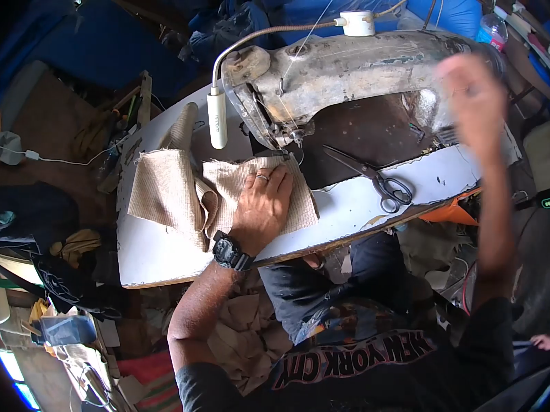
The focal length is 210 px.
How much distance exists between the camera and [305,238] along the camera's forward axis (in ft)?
1.20

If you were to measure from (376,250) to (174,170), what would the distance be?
51.5cm

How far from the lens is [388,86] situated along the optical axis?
206mm

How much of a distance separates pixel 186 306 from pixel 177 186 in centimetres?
22.3

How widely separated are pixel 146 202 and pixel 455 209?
0.68 meters

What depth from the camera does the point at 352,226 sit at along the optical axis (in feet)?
1.14

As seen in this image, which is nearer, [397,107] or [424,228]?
[397,107]

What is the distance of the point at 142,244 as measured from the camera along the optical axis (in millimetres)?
491

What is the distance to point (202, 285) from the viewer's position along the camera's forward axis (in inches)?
12.70

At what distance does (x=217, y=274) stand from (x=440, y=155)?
0.47 meters

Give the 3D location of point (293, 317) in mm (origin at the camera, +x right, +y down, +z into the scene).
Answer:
(48, 316, 536)

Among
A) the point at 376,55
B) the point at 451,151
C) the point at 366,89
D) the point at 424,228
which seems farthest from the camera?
the point at 424,228

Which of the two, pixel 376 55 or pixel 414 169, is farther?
pixel 414 169

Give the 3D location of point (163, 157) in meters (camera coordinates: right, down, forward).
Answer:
(-0.240, -0.102, 0.402)

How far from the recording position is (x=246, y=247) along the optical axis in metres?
0.33

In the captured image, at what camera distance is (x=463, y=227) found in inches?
32.98

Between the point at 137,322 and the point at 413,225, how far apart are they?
6.587ft

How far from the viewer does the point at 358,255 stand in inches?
21.67

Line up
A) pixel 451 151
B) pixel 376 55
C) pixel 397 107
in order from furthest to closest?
pixel 397 107, pixel 451 151, pixel 376 55

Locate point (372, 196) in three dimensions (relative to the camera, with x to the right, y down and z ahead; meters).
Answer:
(0.171, -0.016, 0.347)

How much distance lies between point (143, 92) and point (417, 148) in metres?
1.16

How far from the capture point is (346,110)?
39.8 centimetres

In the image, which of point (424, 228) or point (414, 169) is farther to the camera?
point (424, 228)
